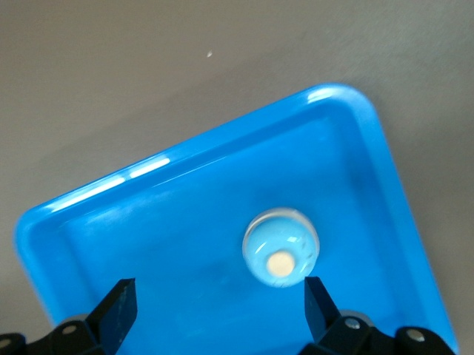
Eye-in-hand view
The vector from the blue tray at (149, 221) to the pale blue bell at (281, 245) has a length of 13.0 centimetres.
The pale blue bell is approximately 6.3 centimetres in width.
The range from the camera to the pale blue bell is 22.2 centimetres.
